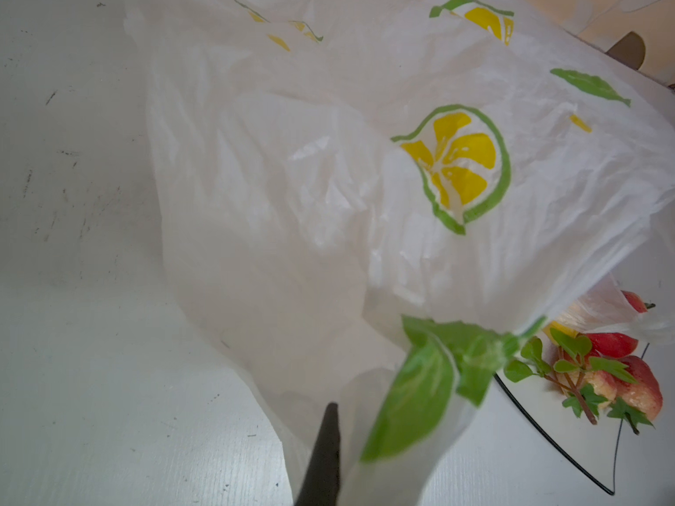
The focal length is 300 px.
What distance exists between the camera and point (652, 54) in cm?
54.6

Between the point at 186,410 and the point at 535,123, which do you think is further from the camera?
the point at 186,410

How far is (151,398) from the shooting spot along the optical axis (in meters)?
0.227

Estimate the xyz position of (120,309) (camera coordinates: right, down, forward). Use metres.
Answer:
(-0.167, 0.041, 0.231)

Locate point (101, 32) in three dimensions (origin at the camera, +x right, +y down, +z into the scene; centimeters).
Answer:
(-20.7, -18.1, 26.4)

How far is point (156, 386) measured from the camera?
0.753ft

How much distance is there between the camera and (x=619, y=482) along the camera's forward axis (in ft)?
1.152

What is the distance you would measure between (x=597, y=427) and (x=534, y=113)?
422mm

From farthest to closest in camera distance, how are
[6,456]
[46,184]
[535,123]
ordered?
[46,184]
[6,456]
[535,123]

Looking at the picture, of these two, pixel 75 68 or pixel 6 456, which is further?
pixel 75 68

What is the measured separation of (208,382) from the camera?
0.240m

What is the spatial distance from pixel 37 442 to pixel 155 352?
0.082 metres

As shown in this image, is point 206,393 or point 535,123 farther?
point 206,393

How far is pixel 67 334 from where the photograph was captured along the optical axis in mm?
219

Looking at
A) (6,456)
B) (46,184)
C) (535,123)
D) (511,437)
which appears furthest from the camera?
(511,437)

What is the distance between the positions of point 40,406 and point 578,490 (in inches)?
20.72

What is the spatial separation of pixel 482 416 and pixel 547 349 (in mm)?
108

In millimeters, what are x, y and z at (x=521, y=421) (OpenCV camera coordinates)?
(208, 177, 323)

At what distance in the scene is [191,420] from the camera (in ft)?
0.763

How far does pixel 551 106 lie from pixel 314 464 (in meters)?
0.149

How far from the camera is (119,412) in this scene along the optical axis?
0.721 ft

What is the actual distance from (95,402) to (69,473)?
0.043 meters

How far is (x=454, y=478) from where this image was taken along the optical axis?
28.9 cm
